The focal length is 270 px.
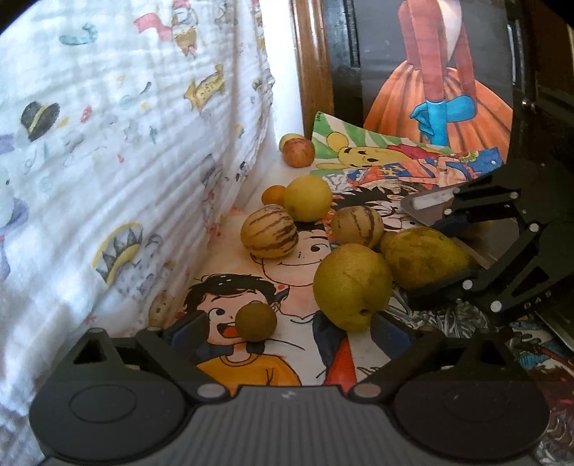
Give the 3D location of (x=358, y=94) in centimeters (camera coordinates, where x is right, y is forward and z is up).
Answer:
(21.8, 70.8, 48.1)

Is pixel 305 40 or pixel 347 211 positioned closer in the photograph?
pixel 347 211

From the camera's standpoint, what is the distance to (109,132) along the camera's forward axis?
89mm

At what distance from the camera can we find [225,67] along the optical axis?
199 millimetres

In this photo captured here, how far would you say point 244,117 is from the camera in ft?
0.986

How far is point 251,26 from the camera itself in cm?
28.4

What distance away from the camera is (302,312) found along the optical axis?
7.83 inches

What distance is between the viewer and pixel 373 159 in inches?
20.79

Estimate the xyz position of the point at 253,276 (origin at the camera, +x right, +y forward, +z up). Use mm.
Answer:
(-32, 239, -25)

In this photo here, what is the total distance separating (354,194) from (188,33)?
30.8 centimetres

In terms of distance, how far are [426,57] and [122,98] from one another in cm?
89.7

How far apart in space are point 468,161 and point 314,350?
0.434 meters

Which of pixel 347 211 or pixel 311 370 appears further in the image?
pixel 347 211

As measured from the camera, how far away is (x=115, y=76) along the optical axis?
84 millimetres

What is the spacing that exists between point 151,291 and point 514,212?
250 mm

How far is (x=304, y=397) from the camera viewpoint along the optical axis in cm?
5.7

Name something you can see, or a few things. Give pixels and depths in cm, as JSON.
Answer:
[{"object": "small brown fruit", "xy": [254, 322], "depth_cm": 16.7}, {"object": "lemon", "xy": [308, 197], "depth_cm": 29.2}, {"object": "leaning painting", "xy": [429, 89], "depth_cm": 65.5}, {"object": "reddish apple", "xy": [297, 152], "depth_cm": 49.0}, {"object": "wooden post", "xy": [313, 71], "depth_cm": 50.5}, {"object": "white printed cloth", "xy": [125, 142], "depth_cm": 10.1}]

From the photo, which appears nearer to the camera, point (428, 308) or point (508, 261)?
point (508, 261)
